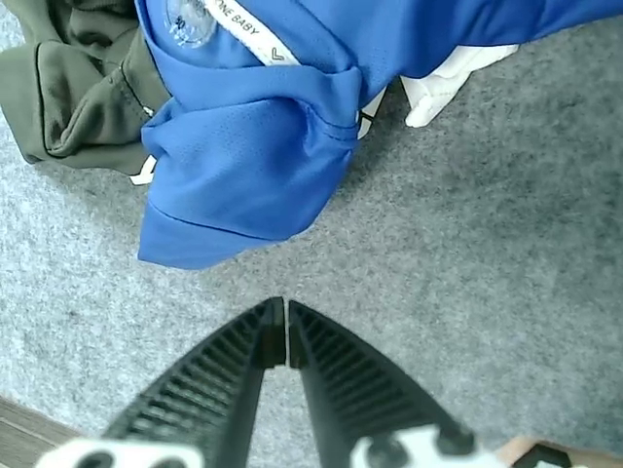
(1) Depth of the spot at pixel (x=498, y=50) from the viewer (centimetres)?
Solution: roughly 19.1 cm
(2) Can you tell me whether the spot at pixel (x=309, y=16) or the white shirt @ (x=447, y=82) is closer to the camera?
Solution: the spot at pixel (x=309, y=16)
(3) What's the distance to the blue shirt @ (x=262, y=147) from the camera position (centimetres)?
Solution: roughly 15.3 cm
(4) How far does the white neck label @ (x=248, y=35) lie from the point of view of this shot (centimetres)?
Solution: roughly 16.0 cm
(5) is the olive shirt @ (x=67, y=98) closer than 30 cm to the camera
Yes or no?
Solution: yes
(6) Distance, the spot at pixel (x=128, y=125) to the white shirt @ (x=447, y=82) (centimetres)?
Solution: roughly 15.1 cm
